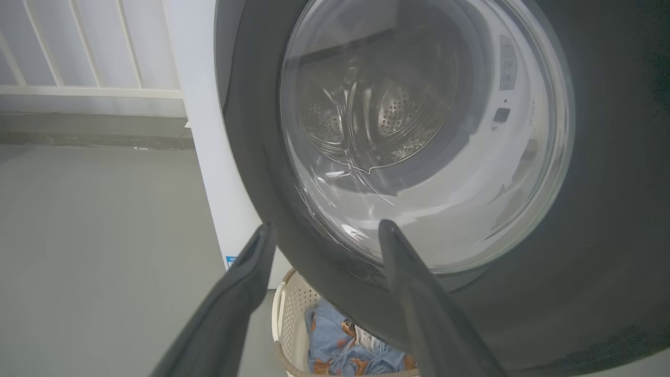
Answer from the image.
Work out whether the basket at (293, 314) or the white railing at (88, 91) is the more distant one.
The white railing is more distant.
Taking the door at (419, 131) as the closer one, how much farther is point (92, 90) (cm)?
Around 57.6 centimetres deeper.
Compared with point (63, 116), is point (56, 170) closer to the camera?
Yes
Which is more close to camera, point (157, 92) or point (53, 231)?
Point (53, 231) is nearer the lens.
Tell me the distance between the white railing at (88, 91) and the door at (419, 131). (Unit: cm)
They're about 133.7 centimetres apart.
What depth would a depth sensor at the camera report for point (210, 169) (cm)?
Its depth is about 41.7 centimetres.
how far point (92, 90) from the basket at (293, 314)
(Unit: cm)
124.2 centimetres
